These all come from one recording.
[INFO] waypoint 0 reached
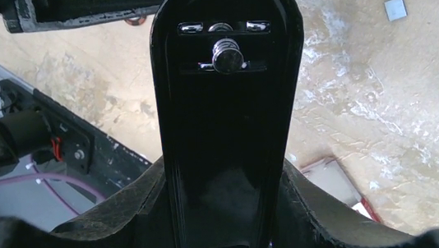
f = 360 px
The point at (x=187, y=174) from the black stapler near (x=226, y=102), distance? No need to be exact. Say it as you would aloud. twenty-six millimetres
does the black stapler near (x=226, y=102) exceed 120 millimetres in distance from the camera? no
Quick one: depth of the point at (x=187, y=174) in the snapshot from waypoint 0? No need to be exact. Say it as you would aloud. ninety-six millimetres
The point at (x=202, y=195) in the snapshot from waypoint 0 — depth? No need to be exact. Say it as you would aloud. one hundred three millimetres
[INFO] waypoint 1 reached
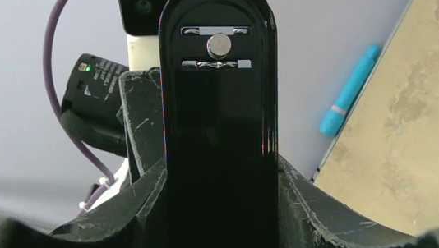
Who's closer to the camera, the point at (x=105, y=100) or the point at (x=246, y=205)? the point at (x=246, y=205)
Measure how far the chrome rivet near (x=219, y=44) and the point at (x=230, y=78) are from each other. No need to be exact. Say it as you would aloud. eleven millimetres
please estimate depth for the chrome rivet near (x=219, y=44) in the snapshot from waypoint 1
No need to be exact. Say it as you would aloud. one hundred eleven millimetres
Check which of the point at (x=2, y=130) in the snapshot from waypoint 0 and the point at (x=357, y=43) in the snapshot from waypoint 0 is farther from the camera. the point at (x=2, y=130) in the snapshot from waypoint 0
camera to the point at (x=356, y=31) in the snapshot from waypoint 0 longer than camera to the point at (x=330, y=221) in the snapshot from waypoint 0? yes
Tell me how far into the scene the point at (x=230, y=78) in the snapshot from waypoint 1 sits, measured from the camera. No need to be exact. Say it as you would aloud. one hundred twelve millimetres
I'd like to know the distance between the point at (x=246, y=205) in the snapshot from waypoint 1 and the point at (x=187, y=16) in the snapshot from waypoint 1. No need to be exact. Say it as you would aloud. sixty-three millimetres
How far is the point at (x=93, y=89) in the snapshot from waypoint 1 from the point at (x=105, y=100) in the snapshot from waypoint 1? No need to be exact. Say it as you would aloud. twelve millimetres
